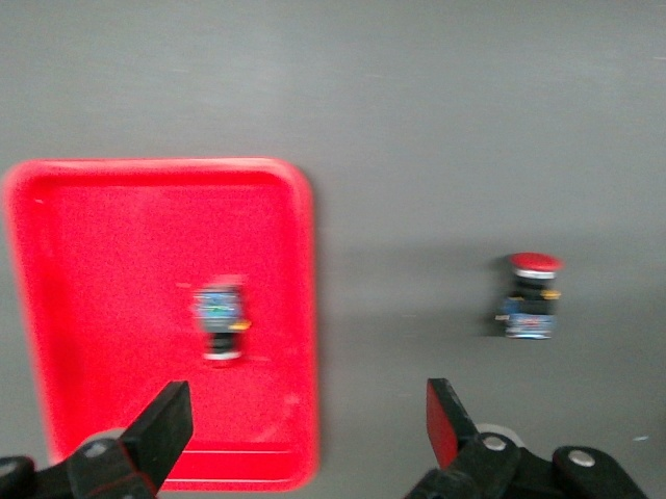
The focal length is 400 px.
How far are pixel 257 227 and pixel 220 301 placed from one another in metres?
0.08

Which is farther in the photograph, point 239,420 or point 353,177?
point 239,420

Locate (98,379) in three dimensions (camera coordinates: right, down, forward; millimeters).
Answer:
(-245, 130, 412)

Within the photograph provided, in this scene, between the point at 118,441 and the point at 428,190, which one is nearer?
the point at 118,441

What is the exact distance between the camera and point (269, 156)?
1.183 ft

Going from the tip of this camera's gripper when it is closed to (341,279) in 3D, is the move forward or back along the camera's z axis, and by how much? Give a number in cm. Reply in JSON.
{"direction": "forward", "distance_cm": 22.1}

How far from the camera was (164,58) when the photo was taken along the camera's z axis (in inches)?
13.56

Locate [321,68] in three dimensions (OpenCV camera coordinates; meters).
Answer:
(-0.013, -0.159, 0.344)

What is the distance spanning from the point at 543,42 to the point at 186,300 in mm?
394

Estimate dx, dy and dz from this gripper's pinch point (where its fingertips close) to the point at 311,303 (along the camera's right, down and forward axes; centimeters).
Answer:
(-1.2, -1.8, 20.2)

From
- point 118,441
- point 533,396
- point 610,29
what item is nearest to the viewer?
point 118,441

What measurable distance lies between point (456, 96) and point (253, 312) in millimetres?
271

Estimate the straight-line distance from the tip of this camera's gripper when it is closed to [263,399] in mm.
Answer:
271

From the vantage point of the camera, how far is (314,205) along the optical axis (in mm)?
370

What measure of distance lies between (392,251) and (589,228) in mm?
182

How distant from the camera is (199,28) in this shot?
0.34 metres

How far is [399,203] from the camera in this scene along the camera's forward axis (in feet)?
1.21

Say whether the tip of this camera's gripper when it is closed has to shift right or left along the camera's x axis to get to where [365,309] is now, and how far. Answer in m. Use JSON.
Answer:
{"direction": "right", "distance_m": 0.039}

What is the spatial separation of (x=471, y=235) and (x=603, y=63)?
7.04 inches

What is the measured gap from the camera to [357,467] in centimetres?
43.1

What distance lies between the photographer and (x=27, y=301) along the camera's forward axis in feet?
1.21

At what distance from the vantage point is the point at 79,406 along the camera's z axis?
0.41 metres

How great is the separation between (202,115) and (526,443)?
0.46 metres

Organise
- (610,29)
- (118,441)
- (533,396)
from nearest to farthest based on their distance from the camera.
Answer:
(118,441), (610,29), (533,396)

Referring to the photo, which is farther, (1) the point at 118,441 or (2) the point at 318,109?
(2) the point at 318,109

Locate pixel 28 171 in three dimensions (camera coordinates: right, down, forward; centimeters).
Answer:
(-26.5, -7.1, 34.4)

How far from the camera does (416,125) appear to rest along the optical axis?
0.35m
